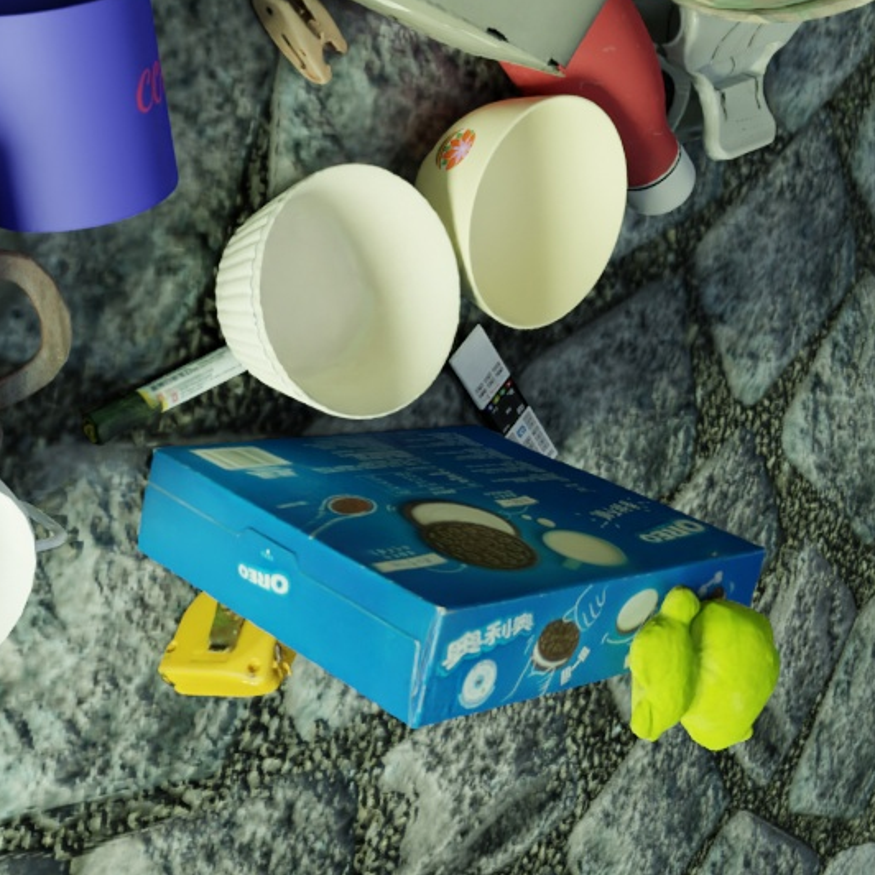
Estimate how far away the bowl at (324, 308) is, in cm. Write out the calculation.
Edges: (345, 164), (345, 419)
True size ≈ 11.9 cm
Apparent size = 419 - 164 = 255 px
Focal length ≈ 1510 px
Distance = focal length × true size / apparent size = 1510 × 11.9 / 255 = 70.5 cm
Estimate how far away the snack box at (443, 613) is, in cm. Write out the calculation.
Edges: (141, 515), (762, 562)
True size ≈ 29.8 cm
Apparent size = √((762 - 141)² + (562 - 515)²) = 623 px
Distance = focal length × true size / apparent size = 1510 × 29.8 / 623 = 72.2 cm
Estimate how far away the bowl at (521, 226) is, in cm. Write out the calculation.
Edges: (521, 97), (521, 329)
True size ≈ 11.9 cm
Apparent size = 329 - 97 = 232 px
Distance = focal length × true size / apparent size = 1510 × 11.9 / 232 = 77.5 cm
